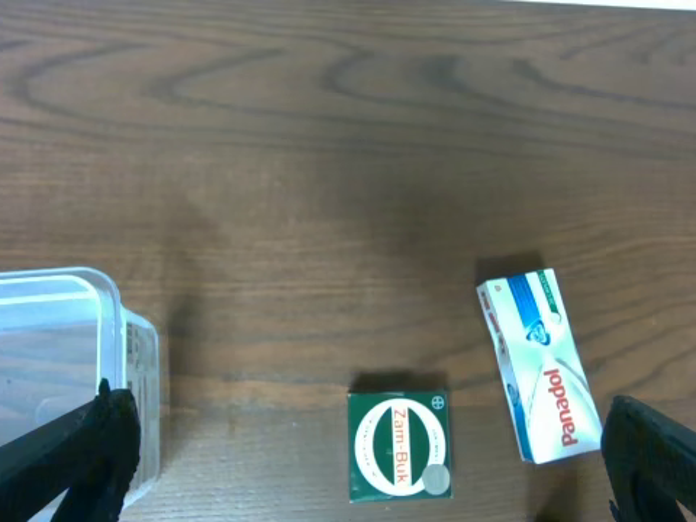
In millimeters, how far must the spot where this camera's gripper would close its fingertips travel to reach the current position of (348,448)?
205

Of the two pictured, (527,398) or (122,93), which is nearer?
(527,398)

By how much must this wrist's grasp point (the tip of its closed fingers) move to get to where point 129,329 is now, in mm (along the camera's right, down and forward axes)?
(-113, 0, 145)

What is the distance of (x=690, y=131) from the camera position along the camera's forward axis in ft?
1.276

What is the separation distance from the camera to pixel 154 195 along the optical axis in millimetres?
349

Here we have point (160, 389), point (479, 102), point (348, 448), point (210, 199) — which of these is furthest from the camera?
point (479, 102)

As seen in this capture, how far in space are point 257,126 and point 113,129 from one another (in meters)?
0.107

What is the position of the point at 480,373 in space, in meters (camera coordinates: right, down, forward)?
(0.093, 0.079, 0.325)

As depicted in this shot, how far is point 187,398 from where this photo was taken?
1.027 ft

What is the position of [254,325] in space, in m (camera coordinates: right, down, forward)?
(-0.064, 0.044, 0.327)

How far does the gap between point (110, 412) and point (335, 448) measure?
242 millimetres

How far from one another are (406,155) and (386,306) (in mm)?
121

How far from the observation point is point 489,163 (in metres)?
0.370

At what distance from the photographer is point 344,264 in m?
0.342

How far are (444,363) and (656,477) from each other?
25.3 centimetres

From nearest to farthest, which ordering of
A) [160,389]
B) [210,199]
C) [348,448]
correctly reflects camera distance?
[348,448] < [160,389] < [210,199]

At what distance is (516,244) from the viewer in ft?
1.157

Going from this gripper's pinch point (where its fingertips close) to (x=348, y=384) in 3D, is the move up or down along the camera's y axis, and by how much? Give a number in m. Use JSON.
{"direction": "down", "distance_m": 0.050}

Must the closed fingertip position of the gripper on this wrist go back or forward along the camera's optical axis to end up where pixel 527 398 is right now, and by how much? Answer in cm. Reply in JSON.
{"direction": "forward", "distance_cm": 19.8}

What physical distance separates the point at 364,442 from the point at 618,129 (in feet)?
1.073

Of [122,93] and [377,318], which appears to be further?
[122,93]

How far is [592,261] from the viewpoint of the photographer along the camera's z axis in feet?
1.156

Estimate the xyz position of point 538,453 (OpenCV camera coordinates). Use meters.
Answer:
(0.119, 0.120, 0.286)

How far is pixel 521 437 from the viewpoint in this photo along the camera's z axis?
299mm

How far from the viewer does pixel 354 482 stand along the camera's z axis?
0.918 feet

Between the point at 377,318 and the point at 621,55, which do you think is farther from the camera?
the point at 621,55

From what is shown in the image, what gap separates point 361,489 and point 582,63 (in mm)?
387
